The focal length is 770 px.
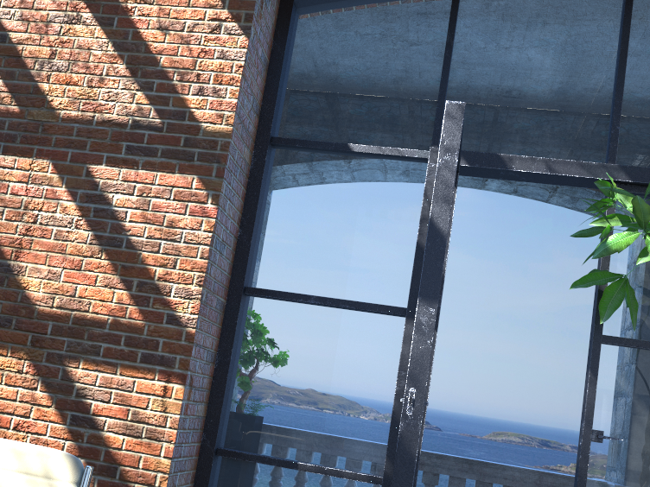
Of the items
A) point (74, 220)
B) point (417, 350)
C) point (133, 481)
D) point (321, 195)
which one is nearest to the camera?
point (417, 350)

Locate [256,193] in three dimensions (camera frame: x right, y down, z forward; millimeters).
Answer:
(-360, -258, 4019)

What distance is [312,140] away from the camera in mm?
4093

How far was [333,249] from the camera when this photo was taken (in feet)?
13.0

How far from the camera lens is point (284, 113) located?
13.7 feet

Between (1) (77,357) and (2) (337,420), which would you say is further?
(2) (337,420)

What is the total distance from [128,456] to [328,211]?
1583 mm

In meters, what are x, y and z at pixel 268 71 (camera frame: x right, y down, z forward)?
(-0.31, -0.92, 4.17)

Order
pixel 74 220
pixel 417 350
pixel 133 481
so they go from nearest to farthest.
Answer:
pixel 417 350, pixel 133 481, pixel 74 220

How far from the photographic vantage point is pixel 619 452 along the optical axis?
355 cm

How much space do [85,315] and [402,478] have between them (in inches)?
66.5

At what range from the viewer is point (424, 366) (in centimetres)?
294

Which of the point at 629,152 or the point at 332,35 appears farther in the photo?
the point at 332,35

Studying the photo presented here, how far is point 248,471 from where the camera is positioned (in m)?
3.76

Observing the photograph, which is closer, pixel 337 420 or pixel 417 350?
pixel 417 350

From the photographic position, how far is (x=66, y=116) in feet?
12.6

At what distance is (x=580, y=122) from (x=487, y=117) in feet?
1.50

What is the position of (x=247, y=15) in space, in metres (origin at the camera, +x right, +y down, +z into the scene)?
(-0.38, -1.11, 3.82)

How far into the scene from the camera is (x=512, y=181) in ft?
24.3

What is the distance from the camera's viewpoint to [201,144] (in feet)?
12.1

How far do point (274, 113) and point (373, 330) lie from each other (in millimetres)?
1268

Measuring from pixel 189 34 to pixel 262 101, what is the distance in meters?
0.52

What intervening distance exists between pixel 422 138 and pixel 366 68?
19.7 inches
